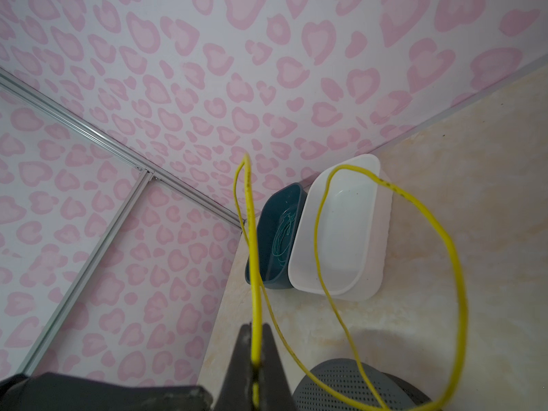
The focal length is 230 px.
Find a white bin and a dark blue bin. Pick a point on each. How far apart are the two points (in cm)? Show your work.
White bin: pixel (354, 223), depth ≈ 44.6 cm
Dark blue bin: pixel (283, 207), depth ≈ 65.5 cm
Gap in the image plane ≈ 11.3 cm
Depth gap = 65.5 - 44.6 = 20.9 cm
Straight-line distance = √(gap in the image plane² + depth gap²) = √(11.3² + 20.9²) = 23.8 cm
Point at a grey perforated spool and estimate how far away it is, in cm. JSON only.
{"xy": [336, 371], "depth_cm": 27.6}
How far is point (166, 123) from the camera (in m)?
0.65
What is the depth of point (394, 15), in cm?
34.2
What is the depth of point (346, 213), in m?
0.48
